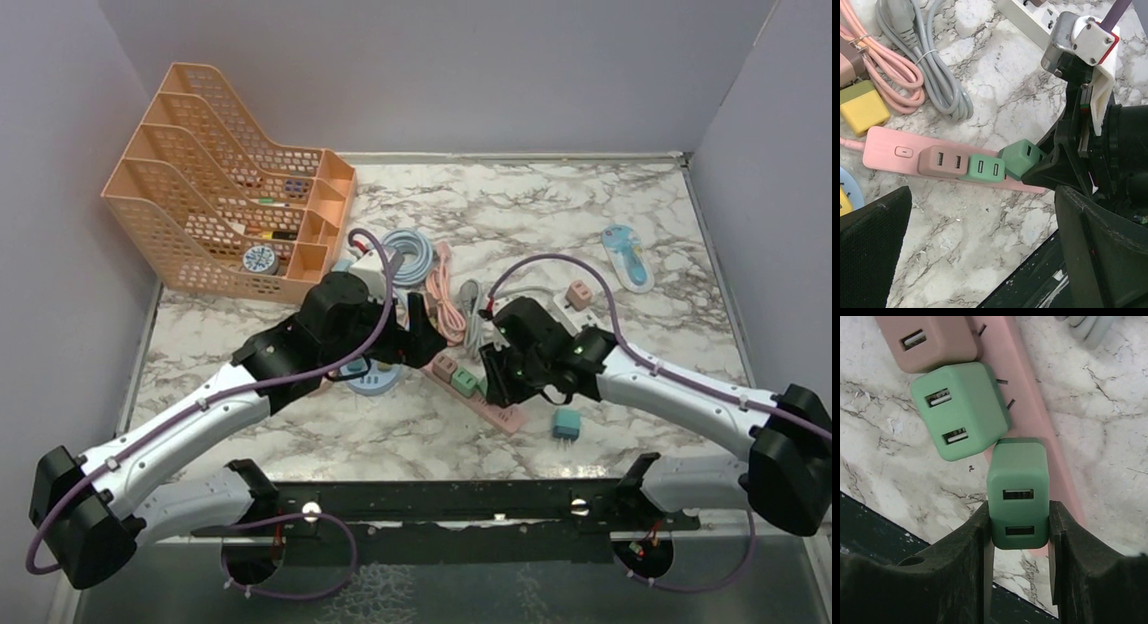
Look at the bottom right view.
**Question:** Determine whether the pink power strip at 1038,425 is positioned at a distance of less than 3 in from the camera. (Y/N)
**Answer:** N

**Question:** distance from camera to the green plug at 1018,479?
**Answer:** 4.4 in

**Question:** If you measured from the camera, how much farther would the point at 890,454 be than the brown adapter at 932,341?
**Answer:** 4.8 in

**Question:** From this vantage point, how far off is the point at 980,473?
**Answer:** 8.6 in

